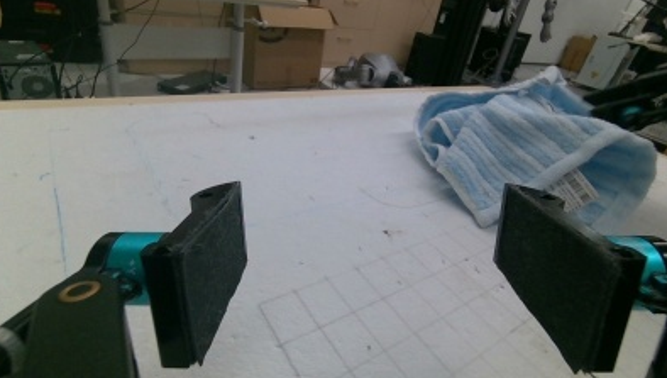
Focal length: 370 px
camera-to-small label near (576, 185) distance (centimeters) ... 27
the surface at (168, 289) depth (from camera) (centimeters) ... 7
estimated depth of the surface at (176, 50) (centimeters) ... 170
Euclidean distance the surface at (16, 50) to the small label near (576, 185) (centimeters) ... 166
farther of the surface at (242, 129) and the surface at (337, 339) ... surface at (242, 129)
